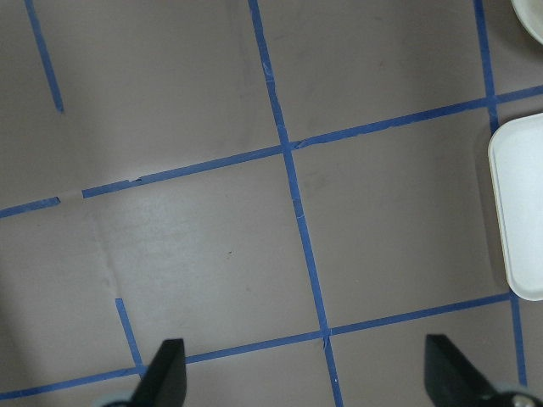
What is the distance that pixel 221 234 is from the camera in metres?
0.48

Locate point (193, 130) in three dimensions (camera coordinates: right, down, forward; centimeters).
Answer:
(-9.2, -8.5, 45.8)

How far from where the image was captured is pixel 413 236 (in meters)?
0.48

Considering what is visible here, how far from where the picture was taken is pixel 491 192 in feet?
1.52

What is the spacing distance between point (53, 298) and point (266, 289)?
0.27 m

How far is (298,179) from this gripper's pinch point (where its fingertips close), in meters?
0.32

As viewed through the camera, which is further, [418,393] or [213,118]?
[418,393]

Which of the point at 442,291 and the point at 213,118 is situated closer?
the point at 213,118

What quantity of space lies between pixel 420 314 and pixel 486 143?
220mm

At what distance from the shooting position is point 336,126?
45.4cm

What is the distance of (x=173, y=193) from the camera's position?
47.3 cm

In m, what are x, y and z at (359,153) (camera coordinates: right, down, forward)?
(0.100, -0.059, 0.459)

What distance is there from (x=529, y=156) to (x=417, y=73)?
162 mm

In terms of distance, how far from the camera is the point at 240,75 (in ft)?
1.46

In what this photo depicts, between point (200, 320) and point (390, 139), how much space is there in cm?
32.2

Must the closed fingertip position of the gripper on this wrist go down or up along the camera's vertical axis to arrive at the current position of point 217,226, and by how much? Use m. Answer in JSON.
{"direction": "up", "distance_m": 0.029}

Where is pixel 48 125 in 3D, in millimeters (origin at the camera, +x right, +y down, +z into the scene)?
(-263, -92, 461)

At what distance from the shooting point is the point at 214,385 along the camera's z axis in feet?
1.71

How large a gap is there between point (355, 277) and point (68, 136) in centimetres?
38.3

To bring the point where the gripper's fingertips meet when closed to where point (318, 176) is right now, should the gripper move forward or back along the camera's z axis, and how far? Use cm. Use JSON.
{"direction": "forward", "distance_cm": 30.5}

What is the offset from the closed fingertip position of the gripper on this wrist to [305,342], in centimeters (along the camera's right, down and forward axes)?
(3.0, 12.1, 34.5)

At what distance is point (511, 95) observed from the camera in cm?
44.3

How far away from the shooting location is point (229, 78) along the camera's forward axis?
0.45 meters

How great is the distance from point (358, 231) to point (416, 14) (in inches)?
9.82
